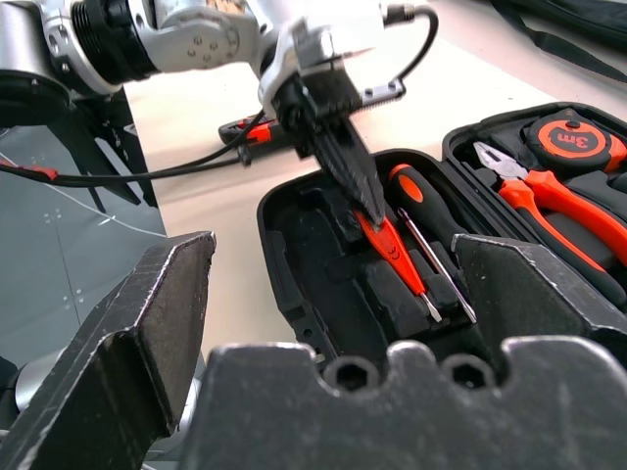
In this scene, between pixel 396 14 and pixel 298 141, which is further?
pixel 298 141

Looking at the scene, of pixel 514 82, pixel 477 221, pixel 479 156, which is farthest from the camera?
pixel 514 82

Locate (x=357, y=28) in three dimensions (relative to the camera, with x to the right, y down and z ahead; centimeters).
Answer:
(2.4, -10.7, 20.1)

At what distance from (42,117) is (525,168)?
0.35 metres

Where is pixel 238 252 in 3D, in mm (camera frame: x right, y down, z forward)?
(-53, 13, 287)

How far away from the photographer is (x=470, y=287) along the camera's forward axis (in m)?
0.10

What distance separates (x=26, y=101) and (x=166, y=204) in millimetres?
120

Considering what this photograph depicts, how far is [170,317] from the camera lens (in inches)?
2.73

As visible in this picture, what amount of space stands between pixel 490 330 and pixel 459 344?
13.4cm

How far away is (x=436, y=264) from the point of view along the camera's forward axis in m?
0.23

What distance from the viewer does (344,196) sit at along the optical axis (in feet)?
0.87

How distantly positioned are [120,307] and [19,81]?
0.27 m

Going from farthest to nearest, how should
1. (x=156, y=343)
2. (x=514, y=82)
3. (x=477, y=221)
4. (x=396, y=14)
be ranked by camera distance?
(x=514, y=82), (x=477, y=221), (x=396, y=14), (x=156, y=343)

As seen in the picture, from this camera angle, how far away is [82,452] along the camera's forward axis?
0.05 meters

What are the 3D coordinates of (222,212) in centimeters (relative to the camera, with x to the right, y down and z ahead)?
(-7.2, -1.8, 31.9)

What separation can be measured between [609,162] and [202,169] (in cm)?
32.6

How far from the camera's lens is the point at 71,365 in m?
0.05

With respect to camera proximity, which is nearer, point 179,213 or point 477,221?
point 477,221

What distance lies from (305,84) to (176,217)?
6.30 inches

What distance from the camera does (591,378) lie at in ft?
0.15

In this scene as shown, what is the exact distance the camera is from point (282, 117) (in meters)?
0.26

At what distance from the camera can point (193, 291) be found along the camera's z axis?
84 mm
